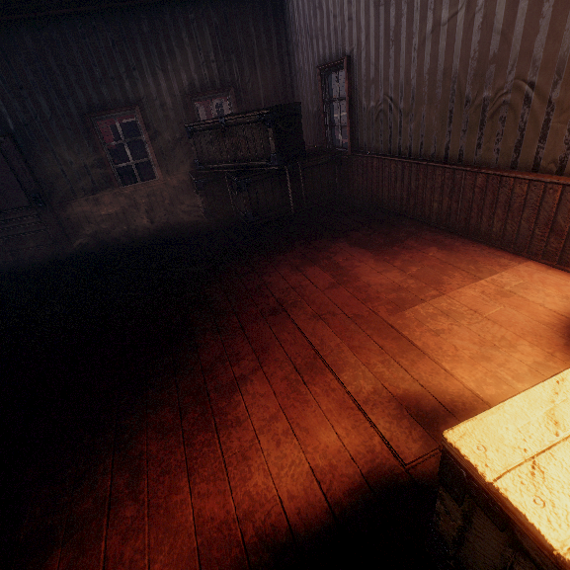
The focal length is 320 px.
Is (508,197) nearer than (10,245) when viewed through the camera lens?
Yes

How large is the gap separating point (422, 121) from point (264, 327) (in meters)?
3.50

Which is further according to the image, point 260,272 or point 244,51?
point 244,51

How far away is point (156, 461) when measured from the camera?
2093 mm

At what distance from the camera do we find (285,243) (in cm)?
497

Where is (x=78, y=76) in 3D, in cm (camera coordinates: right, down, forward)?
(-386, -388, 589)

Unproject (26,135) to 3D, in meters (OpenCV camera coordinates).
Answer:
(-4.93, -2.83, 5.94)

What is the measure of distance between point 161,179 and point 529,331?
704cm

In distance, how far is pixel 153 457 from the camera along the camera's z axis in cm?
212

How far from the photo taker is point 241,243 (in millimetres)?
5264

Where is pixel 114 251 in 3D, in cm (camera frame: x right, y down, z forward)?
(-327, -64, 596)

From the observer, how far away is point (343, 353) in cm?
270

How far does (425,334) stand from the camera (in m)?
2.77

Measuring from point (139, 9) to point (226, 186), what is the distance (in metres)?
3.41

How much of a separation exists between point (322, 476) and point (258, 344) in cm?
136

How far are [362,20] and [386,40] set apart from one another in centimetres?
67

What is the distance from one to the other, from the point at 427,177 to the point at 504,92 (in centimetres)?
129

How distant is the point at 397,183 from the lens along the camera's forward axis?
5.09 m

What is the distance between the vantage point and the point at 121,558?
5.36ft

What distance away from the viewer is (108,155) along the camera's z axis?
656cm

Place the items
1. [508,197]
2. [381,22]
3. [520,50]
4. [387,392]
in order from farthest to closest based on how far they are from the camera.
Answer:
[381,22] → [508,197] → [520,50] → [387,392]

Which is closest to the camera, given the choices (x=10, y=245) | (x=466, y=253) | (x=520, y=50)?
(x=520, y=50)

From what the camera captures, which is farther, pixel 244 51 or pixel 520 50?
pixel 244 51
